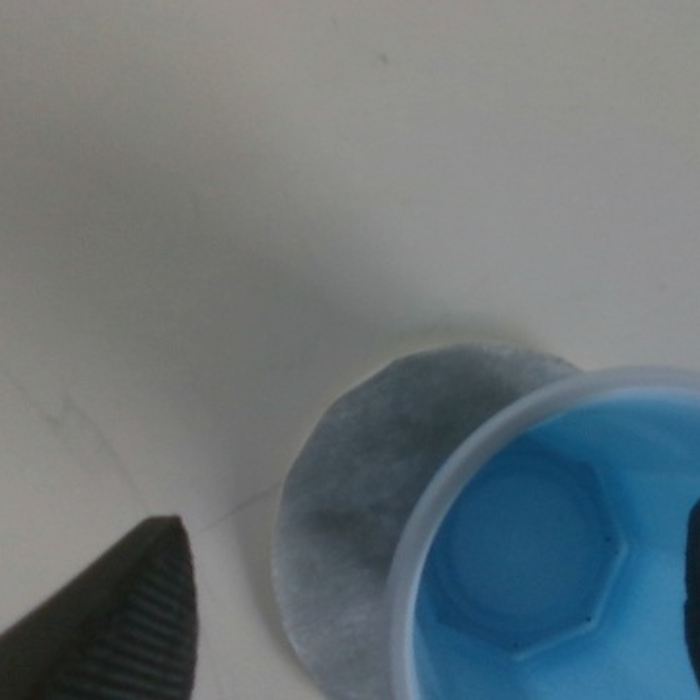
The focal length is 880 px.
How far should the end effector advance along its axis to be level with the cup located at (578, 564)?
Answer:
6.5cm.
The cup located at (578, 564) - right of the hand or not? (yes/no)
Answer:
Yes.
